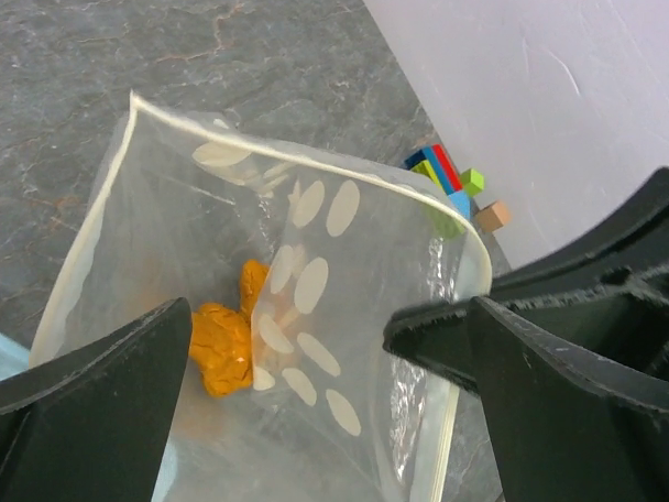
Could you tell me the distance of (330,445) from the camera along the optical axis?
38.9 cm

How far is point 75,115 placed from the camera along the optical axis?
14.43 inches

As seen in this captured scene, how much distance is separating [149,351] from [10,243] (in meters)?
0.259

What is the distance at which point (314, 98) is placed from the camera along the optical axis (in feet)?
1.741

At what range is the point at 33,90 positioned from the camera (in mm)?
355

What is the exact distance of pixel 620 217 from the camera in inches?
6.86

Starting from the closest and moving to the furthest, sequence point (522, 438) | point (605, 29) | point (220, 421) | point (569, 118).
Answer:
1. point (522, 438)
2. point (220, 421)
3. point (605, 29)
4. point (569, 118)

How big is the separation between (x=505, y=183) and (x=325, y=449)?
43.5cm

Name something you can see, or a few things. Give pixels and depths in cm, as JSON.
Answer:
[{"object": "carrot", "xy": [222, 349], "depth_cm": 32.2}]

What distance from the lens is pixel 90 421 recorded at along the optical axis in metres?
0.088

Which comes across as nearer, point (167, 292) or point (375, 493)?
point (167, 292)

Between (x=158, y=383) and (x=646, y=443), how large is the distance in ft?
0.344

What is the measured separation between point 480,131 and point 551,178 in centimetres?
11.4

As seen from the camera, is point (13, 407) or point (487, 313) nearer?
point (13, 407)

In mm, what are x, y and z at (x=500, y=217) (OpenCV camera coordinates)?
(211, -43, 606)

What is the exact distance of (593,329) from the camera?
16.0cm

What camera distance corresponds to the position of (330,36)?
1.939 ft

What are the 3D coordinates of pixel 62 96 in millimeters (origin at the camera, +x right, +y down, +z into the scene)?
(-211, -120, 366)
